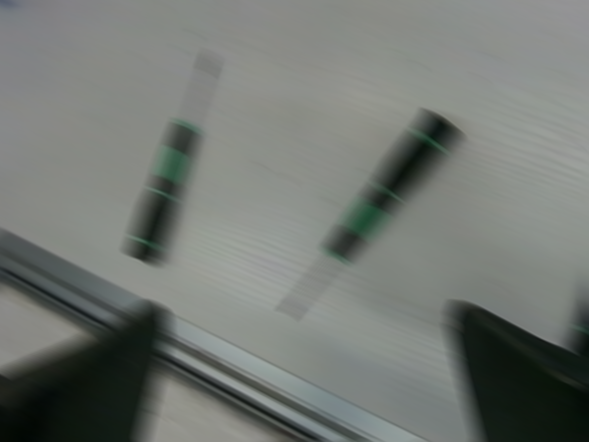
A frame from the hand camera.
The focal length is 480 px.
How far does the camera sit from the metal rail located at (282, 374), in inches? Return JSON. {"answer_in": 11.6}
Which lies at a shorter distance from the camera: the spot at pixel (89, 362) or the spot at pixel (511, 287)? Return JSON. {"answer": "spot at pixel (89, 362)"}
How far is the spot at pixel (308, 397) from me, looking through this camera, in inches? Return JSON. {"answer_in": 11.4}
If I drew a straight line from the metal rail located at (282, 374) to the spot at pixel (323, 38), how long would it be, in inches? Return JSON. {"answer_in": 8.2}
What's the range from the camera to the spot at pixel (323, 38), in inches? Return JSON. {"answer_in": 11.5}
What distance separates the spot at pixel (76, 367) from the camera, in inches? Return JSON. {"answer_in": 3.8}
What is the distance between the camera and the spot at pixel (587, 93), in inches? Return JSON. {"answer_in": 9.2}
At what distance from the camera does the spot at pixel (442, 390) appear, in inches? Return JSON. {"answer_in": 10.1}
